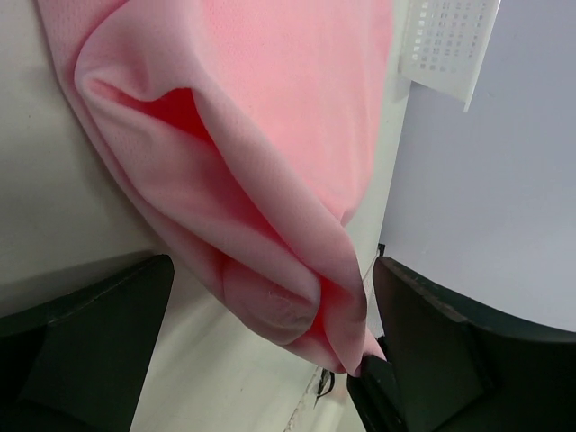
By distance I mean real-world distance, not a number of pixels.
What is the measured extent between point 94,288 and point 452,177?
0.766m

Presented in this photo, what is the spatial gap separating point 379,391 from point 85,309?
0.116 m

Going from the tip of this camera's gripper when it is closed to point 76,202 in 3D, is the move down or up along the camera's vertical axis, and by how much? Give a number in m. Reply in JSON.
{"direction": "up", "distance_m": 0.023}

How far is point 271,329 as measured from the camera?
12.9 cm

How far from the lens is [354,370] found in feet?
0.487

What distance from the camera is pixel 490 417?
0.233ft

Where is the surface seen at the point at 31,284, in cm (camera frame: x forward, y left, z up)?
(9.7, 7.0, -1.8)

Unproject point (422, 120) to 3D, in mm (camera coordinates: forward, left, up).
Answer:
(716, -284, 207)

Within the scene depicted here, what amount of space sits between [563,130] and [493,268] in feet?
1.021

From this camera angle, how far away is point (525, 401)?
6.1cm

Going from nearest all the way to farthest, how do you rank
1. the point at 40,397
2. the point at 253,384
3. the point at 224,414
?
the point at 40,397, the point at 224,414, the point at 253,384

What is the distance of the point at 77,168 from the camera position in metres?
0.100

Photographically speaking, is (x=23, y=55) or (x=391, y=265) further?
(x=391, y=265)

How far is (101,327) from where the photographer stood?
0.308 feet

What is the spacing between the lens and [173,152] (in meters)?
0.100

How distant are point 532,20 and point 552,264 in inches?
18.42

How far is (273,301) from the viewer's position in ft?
0.396

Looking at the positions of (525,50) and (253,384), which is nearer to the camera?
(253,384)

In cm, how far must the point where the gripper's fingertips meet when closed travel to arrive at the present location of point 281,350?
21.2

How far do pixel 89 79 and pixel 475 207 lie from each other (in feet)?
2.618

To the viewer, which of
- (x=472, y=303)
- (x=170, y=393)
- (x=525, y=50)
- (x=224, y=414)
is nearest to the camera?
(x=472, y=303)

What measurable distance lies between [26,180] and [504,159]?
782mm

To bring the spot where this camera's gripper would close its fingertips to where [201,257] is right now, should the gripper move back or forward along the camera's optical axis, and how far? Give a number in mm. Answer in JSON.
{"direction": "back", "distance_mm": 27}

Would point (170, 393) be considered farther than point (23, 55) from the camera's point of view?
Yes

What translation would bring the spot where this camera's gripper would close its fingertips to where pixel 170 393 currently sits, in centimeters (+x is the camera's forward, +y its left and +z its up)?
(2.6, 5.2, -7.0)

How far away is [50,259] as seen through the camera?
0.327 ft

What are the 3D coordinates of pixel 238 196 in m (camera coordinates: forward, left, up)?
(0.107, 0.014, 0.008)
